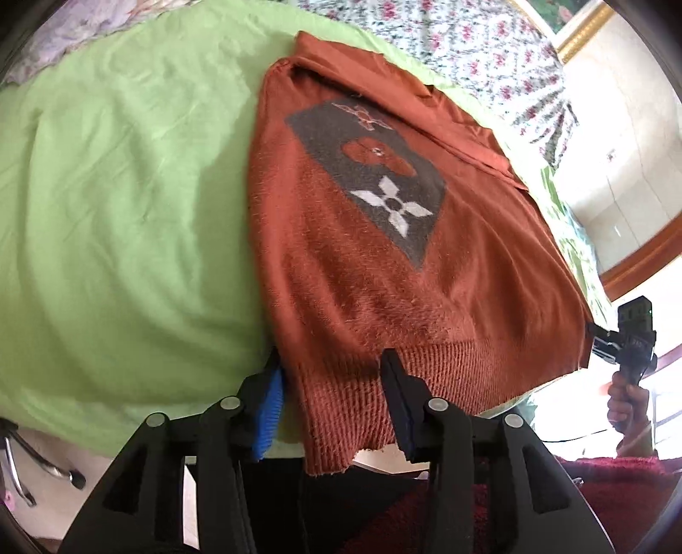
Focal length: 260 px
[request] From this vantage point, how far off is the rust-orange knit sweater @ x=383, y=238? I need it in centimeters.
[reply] Depth: 16.5 centimeters.
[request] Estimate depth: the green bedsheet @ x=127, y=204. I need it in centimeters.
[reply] 12.6 centimeters, roughly.
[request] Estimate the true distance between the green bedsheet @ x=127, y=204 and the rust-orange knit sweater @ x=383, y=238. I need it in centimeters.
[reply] Roughly 17.3 centimeters.
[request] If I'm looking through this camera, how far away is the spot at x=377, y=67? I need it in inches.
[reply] Its depth is about 14.0 inches.
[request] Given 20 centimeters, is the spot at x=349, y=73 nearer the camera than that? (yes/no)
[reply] no
